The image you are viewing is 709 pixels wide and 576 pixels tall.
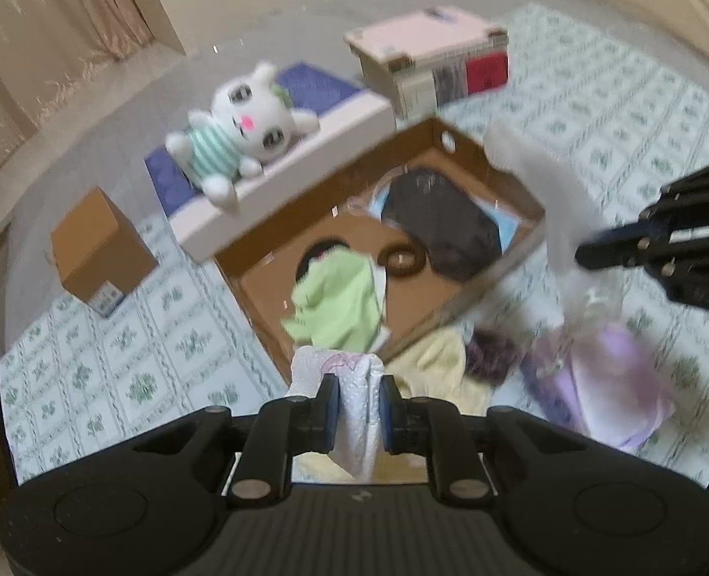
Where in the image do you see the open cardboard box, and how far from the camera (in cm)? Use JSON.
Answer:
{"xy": [470, 144], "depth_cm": 42.5}

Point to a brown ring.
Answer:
(401,261)

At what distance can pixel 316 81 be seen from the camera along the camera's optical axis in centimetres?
56.8

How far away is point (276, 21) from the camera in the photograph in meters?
0.94

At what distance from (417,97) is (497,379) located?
0.44 meters

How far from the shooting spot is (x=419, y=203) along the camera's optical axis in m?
0.42

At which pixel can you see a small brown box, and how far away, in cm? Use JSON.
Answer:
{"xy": [101, 246], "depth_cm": 41.6}

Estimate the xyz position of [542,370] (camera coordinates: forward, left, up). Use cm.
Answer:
(28.9, -16.3, -7.2)

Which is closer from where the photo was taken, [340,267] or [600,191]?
[340,267]

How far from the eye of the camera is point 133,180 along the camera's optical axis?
64.0cm

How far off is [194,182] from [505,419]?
46.8cm

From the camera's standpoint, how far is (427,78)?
1.669 feet

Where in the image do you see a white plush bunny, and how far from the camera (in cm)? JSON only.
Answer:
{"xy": [241, 127], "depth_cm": 41.5}

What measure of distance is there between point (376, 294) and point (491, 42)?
470 millimetres

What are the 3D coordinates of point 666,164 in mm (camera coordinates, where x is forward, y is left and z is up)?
(421, -509, 205)

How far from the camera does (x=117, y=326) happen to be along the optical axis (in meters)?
0.47

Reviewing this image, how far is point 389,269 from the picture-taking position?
0.41 metres

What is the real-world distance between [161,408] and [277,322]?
0.601 ft

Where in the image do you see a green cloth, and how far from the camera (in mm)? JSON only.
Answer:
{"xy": [336, 301], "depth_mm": 376}

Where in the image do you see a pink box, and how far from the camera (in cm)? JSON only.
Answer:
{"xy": [431, 52], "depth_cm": 47.9}

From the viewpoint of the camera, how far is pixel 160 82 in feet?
2.95

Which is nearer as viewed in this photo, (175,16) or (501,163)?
(501,163)

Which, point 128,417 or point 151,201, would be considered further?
point 151,201
